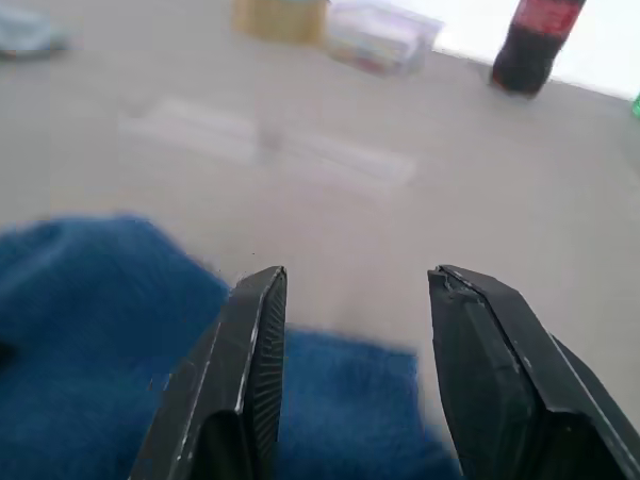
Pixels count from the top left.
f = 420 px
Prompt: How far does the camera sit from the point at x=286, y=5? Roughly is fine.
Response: around 0.41 m

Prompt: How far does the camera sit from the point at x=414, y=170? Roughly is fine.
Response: around 0.26 m

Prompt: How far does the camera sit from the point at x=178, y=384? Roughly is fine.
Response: around 0.06 m

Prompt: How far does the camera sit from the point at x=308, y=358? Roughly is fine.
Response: around 0.13 m

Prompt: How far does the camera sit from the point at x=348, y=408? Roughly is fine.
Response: around 0.11 m

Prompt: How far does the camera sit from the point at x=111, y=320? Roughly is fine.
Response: around 0.11 m

